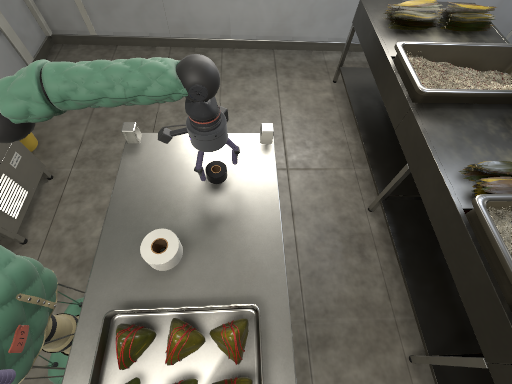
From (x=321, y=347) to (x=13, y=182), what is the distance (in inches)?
88.77

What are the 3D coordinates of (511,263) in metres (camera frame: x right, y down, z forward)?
(1.008, 0.282, 1.069)

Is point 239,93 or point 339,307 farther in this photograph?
point 239,93

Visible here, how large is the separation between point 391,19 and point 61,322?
283.9 cm

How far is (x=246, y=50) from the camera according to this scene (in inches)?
125.53

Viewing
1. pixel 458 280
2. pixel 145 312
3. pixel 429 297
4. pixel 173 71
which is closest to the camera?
pixel 173 71

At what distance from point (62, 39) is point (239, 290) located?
3756 mm

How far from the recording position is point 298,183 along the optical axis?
2283 mm

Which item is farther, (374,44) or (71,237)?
(374,44)

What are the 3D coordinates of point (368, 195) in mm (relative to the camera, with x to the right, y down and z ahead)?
(937, 29, 2258)

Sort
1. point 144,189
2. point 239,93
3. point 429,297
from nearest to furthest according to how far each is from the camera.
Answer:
point 144,189
point 429,297
point 239,93

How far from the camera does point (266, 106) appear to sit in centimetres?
273.1

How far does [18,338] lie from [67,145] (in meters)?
2.10

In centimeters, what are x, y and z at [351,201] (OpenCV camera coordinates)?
(78.2, 7.8, 222.0)

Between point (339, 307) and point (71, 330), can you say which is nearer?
point (71, 330)

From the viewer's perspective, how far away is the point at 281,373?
0.51 meters

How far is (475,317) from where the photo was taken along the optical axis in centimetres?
120.4

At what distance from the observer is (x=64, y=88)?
42.0 centimetres

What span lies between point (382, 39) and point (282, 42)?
1438mm

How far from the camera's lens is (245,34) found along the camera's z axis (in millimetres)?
3074

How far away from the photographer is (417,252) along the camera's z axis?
5.968 feet

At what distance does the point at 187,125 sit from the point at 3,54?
119.32 inches

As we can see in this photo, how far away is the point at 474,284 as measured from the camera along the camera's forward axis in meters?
1.21
